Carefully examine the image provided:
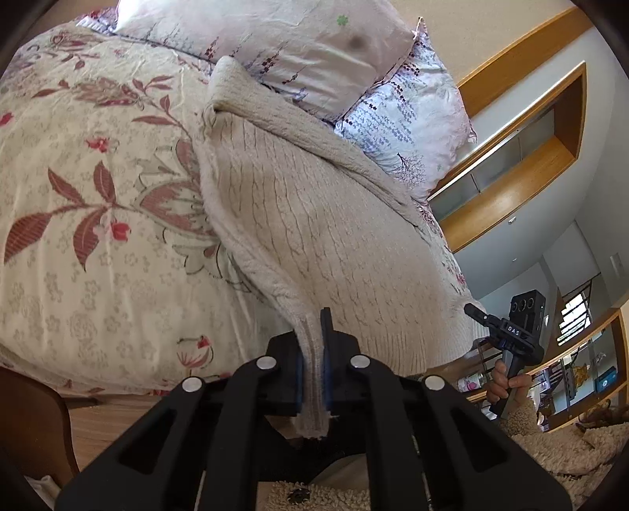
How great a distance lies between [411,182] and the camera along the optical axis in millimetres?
590

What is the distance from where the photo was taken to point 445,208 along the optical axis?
1.70 meters

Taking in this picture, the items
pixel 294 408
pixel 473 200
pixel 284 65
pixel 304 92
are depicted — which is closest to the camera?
pixel 294 408

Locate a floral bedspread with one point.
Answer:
(91, 236)

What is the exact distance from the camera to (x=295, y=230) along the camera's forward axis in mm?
181

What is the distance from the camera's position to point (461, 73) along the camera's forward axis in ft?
1.54

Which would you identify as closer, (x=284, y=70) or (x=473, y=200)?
(x=284, y=70)

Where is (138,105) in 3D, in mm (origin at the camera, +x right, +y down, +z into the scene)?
(-153, -133, 138)

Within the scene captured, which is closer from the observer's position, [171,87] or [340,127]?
[171,87]

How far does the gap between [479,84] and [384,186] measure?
59.1cm

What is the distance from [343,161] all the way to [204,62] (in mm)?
276

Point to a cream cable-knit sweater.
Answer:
(315, 220)

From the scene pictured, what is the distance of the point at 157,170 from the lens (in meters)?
0.13

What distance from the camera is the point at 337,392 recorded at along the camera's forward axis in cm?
6.9

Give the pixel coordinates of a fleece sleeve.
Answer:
[566,444]

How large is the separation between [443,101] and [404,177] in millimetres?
257

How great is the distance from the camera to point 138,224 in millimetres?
104

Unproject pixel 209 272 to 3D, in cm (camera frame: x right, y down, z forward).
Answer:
(-5.7, 0.9, 12.4)

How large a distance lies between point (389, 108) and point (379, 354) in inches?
20.06

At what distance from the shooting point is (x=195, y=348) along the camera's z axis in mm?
97
